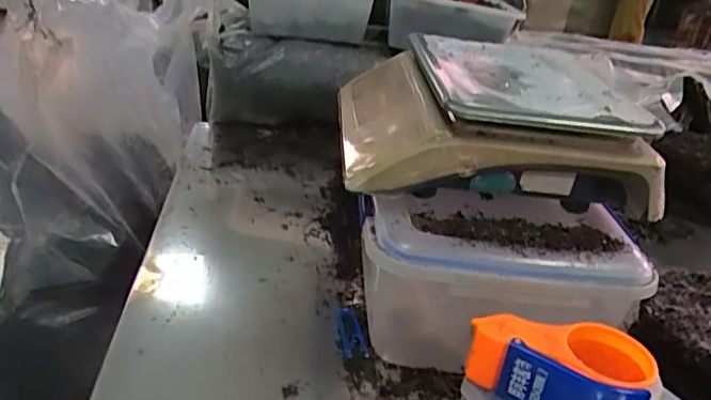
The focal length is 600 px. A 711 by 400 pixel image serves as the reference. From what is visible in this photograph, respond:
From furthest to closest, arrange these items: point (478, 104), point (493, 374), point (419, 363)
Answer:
point (419, 363) > point (478, 104) > point (493, 374)

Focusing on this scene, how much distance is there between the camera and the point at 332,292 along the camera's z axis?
0.770 metres

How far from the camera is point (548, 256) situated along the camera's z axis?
0.595 m

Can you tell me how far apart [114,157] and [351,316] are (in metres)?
0.537

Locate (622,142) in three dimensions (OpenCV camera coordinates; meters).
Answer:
(0.280, -0.060, 0.625)

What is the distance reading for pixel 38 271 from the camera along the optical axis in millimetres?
982

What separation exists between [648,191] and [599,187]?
0.049 meters

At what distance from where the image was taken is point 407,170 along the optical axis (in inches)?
24.91

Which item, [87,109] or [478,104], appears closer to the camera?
[478,104]

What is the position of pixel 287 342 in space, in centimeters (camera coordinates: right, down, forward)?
(-7.6, 16.0, 66.9)

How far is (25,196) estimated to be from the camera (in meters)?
1.023

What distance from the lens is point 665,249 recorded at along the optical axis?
40.52 inches

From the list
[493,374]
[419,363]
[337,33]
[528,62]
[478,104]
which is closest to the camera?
[493,374]

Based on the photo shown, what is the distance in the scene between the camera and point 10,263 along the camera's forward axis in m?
0.988

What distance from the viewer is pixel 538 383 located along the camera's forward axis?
500 millimetres

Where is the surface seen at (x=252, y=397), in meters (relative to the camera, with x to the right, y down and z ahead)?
(-0.102, 0.196, 0.592)

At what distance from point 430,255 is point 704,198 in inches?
29.71

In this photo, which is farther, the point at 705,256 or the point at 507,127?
the point at 705,256

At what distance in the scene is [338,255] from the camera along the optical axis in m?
0.836

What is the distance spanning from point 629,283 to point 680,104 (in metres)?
0.957

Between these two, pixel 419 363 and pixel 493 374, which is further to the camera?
pixel 419 363

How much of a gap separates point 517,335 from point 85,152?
770 millimetres

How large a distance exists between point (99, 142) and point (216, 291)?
408 mm
